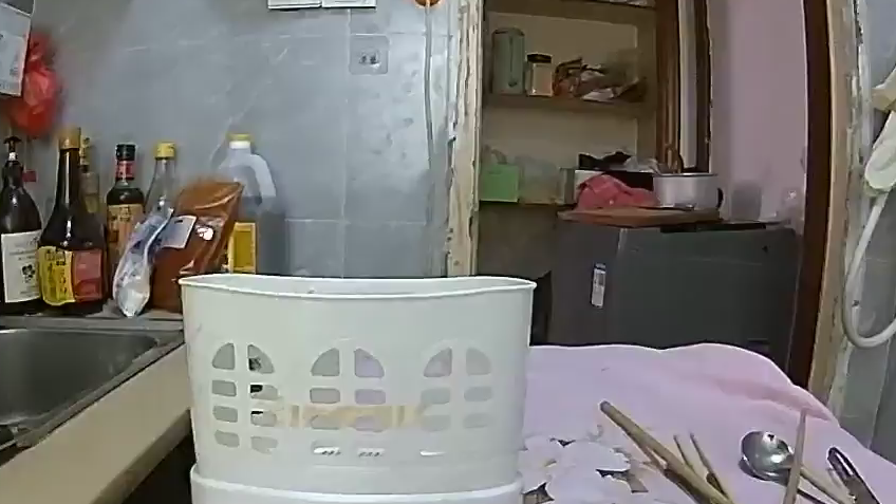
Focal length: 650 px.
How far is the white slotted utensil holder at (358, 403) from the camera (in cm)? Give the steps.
True size ≈ 17.6 cm
Edge pixels: (191, 403), (524, 406)
Apparent size = √((524 - 191)² + (406 - 403)²) = 333 px
Distance = focal length · true size / apparent size = 650 · 17.6 / 333 = 34.4 cm
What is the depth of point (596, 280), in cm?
145.7
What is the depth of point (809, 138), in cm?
102.9
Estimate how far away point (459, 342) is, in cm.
31.1
